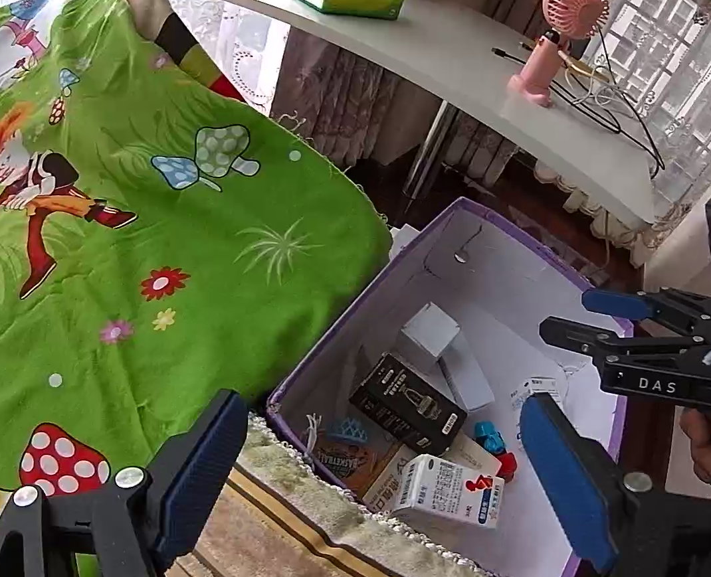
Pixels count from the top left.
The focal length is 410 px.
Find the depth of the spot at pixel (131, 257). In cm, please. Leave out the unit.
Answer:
27.5
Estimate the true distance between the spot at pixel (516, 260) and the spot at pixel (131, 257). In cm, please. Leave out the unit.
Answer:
37.5
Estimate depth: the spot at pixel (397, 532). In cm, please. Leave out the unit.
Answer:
16.8
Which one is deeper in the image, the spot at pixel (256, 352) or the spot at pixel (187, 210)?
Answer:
spot at pixel (187, 210)
